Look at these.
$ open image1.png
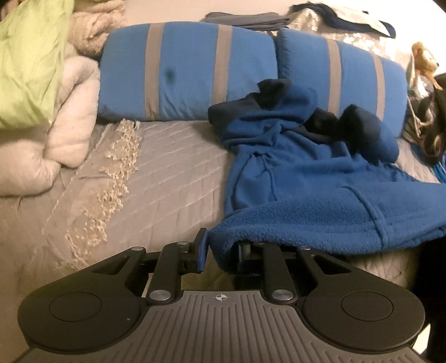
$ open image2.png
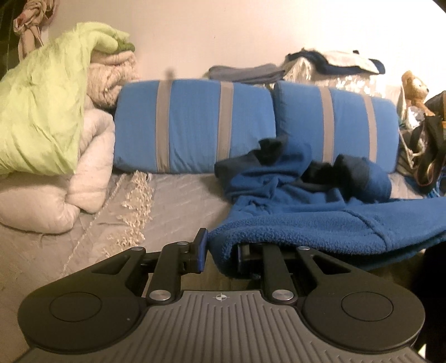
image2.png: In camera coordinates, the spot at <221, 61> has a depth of 0.91 m.
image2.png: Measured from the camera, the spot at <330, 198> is 0.50 m away.
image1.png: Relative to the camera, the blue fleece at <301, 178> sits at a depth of 0.37 m.
